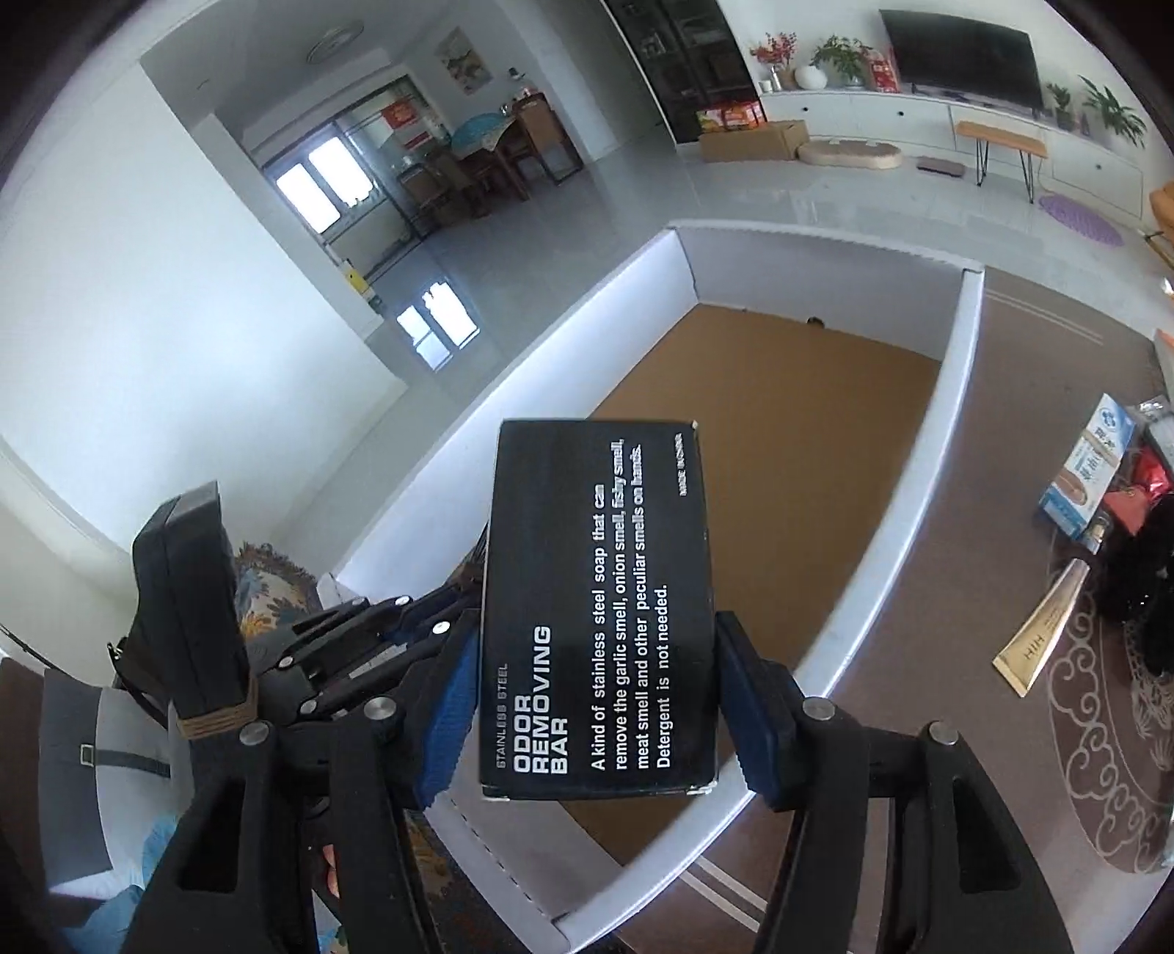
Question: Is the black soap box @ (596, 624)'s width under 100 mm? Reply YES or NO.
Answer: YES

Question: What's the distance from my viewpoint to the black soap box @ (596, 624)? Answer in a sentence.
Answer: In this image, the depth of the black soap box @ (596, 624) is roughly 10.4 cm.

